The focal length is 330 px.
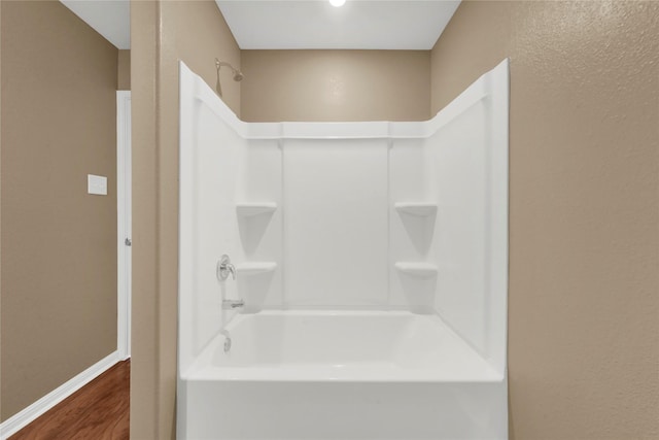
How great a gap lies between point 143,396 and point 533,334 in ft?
4.60

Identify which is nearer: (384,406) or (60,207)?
(384,406)

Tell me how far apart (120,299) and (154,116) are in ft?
7.11

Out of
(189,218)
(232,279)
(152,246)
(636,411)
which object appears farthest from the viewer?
(232,279)

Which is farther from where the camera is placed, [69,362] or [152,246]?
[69,362]

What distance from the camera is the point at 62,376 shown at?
2.21 meters

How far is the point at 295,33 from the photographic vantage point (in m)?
2.18

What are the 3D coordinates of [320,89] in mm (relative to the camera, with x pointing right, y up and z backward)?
(-64, 956, -2389)

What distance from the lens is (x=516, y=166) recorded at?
1.26 meters

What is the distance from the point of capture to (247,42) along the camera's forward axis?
7.52ft

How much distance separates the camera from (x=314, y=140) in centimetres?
226

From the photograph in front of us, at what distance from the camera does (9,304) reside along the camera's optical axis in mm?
1870

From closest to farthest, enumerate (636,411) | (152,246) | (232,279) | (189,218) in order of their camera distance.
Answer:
(636,411) → (152,246) → (189,218) → (232,279)

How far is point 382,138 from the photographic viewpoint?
2.25 meters

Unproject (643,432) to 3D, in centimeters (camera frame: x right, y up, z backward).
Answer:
(72, -49, -76)

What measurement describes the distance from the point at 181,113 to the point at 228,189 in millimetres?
660

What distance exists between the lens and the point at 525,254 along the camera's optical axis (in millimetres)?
1196

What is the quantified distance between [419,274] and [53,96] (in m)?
2.67

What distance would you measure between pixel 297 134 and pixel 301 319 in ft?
4.12

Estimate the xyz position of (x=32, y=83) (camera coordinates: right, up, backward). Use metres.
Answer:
(-1.82, 0.83, -2.00)

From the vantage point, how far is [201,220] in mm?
1524

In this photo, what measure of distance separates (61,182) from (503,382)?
9.18 feet
